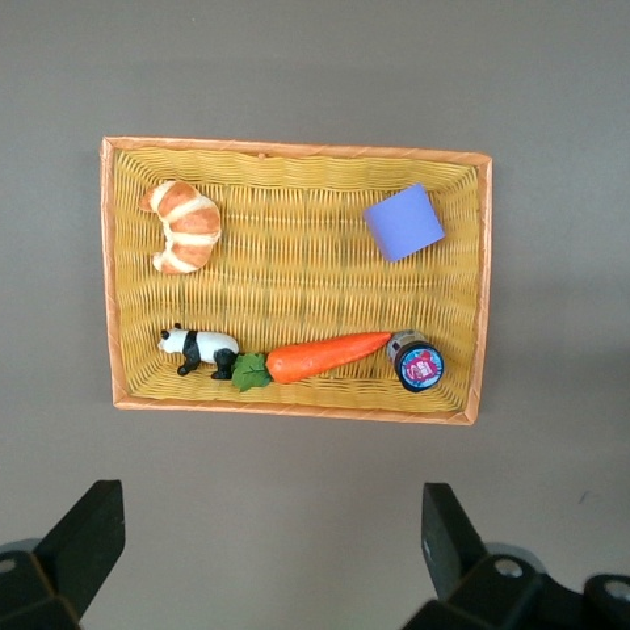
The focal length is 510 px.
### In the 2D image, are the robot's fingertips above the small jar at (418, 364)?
No

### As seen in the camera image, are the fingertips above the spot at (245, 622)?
Yes

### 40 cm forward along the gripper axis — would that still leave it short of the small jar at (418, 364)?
No

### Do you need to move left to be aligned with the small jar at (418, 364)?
No

